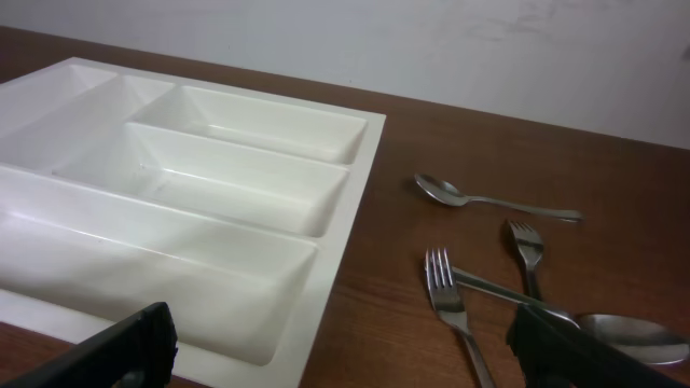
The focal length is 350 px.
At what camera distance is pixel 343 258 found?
12.26 inches

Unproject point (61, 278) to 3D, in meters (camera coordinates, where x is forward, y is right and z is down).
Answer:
(0.269, -0.217, 0.067)

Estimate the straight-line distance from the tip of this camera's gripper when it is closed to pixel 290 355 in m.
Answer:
0.11

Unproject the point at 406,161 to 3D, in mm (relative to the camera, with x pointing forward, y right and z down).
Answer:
(445, 83, -40)

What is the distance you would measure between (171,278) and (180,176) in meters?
0.14

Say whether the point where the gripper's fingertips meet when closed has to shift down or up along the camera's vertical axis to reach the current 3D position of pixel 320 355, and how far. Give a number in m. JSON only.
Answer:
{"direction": "down", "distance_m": 0.078}

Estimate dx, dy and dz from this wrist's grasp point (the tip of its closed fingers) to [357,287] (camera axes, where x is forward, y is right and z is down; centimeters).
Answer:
(19.4, 1.3, 4.3)

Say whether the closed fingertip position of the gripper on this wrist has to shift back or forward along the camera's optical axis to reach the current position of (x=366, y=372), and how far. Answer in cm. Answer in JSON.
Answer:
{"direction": "forward", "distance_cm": 14.1}

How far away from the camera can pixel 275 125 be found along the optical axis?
43.9 cm

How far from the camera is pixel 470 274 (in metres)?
0.31

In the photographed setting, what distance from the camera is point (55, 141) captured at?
36.9 cm

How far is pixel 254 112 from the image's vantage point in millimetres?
436

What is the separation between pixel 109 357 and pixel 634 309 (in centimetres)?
38.0

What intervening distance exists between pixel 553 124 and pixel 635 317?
0.37 m

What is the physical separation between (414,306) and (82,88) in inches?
19.85

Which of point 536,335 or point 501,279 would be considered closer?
point 536,335

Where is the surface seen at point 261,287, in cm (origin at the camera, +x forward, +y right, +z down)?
(28.0, -6.4, 7.6)

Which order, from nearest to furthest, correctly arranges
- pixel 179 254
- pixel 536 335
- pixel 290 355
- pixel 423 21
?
pixel 536 335, pixel 290 355, pixel 179 254, pixel 423 21

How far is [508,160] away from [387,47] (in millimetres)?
254

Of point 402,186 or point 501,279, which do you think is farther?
point 402,186

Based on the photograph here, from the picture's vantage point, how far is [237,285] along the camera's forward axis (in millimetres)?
279

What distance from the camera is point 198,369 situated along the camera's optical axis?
18.2 centimetres

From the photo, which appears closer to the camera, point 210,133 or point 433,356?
point 433,356

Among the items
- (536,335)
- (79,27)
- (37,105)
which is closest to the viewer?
(536,335)

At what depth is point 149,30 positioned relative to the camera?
62.3 cm

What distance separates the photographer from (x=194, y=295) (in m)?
0.27

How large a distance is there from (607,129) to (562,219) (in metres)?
0.28
